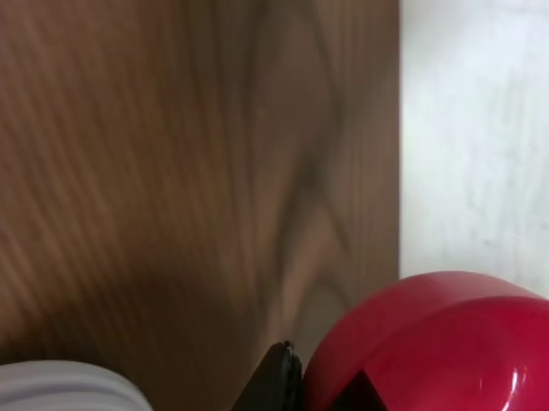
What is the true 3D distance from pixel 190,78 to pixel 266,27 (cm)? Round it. I'd say 5 cm.
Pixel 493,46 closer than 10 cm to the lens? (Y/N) N
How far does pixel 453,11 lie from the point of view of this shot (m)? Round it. 0.26 m or so.
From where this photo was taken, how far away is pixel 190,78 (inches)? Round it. 8 in, roughly.
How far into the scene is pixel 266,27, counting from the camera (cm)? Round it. 22 cm from the camera.
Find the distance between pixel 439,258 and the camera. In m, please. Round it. Depth: 0.36 m.
